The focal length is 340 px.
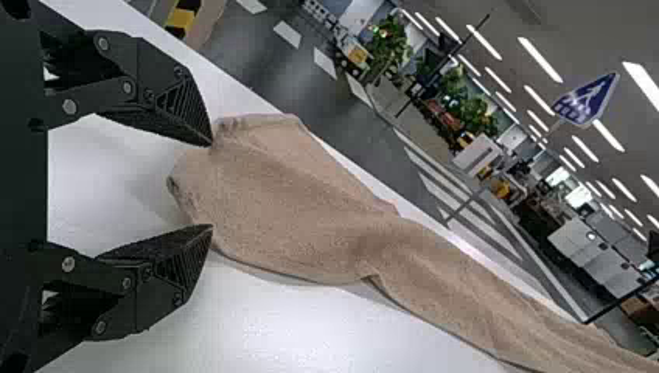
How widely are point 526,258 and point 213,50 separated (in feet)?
18.59

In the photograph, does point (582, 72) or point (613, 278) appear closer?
point (582, 72)

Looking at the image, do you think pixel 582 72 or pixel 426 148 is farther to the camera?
pixel 426 148

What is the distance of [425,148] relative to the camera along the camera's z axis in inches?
280.01

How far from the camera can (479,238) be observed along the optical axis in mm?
4515

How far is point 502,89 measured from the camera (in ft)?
28.66

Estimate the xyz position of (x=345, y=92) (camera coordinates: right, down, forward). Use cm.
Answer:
(29.4, -169.2, 615.1)

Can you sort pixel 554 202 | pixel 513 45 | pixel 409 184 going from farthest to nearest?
pixel 554 202 > pixel 513 45 > pixel 409 184

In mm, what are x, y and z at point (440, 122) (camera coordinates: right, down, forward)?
(3050, -1735, 9246)

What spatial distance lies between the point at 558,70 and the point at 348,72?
15.102 ft

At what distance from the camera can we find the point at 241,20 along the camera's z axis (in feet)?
16.00

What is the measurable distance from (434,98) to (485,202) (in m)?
3.45

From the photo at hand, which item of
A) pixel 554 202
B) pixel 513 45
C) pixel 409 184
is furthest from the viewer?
pixel 554 202

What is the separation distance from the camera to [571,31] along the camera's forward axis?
4.33m

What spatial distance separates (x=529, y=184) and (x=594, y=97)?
6502mm

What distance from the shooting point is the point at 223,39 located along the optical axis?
11.667 feet

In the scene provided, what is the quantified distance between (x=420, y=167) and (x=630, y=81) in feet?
9.37

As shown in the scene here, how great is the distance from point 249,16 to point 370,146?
10.305 ft

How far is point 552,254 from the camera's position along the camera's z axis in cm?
758.7

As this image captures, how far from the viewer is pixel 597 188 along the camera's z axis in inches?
315.55

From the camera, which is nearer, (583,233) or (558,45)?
(558,45)

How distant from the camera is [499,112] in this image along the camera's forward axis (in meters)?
8.79

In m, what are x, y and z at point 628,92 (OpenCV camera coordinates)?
(4.092, -1.268, 4.563)
